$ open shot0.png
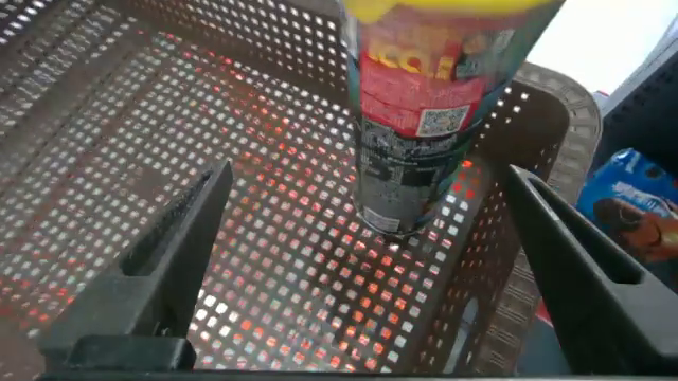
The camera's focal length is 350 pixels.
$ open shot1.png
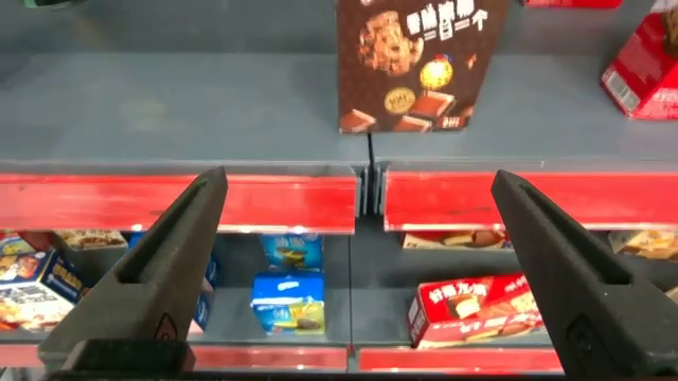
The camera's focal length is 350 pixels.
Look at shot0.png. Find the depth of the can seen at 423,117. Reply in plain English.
It's about 0.115m away.
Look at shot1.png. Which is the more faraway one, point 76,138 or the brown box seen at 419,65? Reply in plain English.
Point 76,138 sits farther back.
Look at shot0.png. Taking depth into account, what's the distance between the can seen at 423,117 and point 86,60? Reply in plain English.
Roughly 0.382m in a straight line.
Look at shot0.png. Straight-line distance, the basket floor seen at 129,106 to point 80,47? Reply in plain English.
My estimate is 0.099m.
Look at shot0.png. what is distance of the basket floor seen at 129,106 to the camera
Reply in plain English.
Roughly 0.325m from the viewpoint.
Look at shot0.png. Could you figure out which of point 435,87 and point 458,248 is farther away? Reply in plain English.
It would be point 458,248.
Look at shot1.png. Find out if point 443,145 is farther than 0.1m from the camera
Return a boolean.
True
